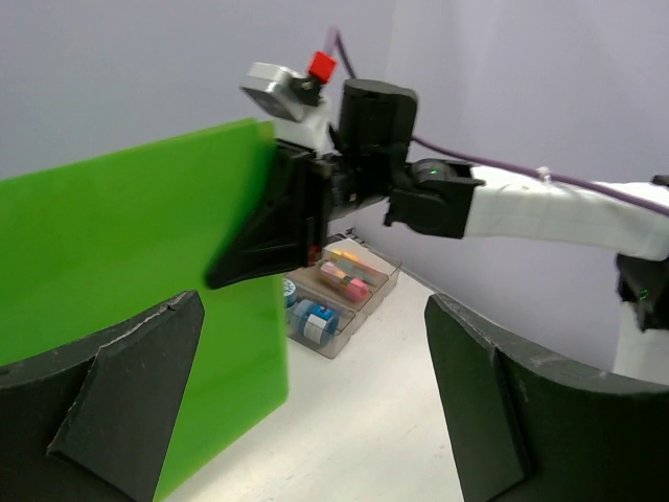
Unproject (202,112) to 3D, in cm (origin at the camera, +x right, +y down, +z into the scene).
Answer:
(-22.8, -26.1, 74.9)

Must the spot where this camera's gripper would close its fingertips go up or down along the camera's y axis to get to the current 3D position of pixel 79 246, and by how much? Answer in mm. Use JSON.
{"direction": "up", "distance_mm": 22}

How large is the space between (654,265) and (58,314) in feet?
1.610

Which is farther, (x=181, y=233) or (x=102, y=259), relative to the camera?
(x=181, y=233)

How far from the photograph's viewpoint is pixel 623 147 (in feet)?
2.258

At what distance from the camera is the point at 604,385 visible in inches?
2.58

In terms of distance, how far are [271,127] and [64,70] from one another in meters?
0.467

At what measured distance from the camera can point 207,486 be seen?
1.738 ft

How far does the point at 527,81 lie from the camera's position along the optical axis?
0.772 metres

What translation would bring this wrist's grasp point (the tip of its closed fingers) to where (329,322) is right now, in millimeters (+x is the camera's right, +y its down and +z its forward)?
(11, 106, 596)

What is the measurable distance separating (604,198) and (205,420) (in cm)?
40.9

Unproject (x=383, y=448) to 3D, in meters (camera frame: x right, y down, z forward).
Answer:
(0.084, 0.288, 0.610)

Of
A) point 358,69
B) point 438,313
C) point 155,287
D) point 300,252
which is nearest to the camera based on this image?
point 438,313

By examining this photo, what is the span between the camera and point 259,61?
2.550 feet

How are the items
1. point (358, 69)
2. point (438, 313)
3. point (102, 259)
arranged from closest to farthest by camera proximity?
point (438, 313)
point (102, 259)
point (358, 69)

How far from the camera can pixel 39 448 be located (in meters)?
0.068

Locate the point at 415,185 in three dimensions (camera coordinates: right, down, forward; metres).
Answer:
(0.081, -0.063, 0.375)

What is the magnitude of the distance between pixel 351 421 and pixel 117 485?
1.950 ft

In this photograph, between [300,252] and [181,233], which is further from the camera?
[300,252]

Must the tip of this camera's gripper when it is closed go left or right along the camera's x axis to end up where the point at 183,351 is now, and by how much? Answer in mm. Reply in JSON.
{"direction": "left", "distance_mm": 41}

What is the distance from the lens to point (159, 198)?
0.878 ft

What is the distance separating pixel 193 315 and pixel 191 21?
68.1cm

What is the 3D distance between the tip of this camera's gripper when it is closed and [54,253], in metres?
0.176

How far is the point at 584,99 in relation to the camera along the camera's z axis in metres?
0.712

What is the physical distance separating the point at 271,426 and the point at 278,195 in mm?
432

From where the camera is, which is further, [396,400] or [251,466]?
[396,400]

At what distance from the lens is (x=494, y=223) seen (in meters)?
0.377
